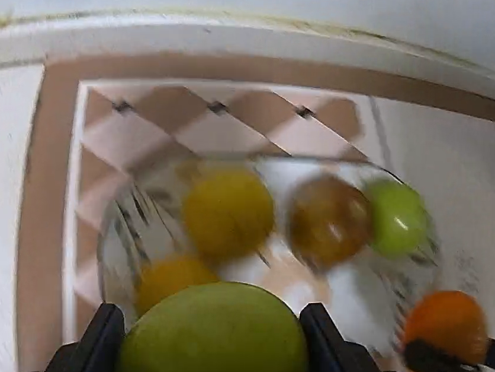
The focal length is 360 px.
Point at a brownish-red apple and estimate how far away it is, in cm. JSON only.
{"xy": [328, 221], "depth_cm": 23.4}
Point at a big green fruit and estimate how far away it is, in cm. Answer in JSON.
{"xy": [213, 363], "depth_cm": 9.2}
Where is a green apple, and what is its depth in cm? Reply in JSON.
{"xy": [397, 218], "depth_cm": 24.8}
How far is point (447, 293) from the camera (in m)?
0.192
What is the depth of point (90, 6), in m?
0.270
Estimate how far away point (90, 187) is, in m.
0.283
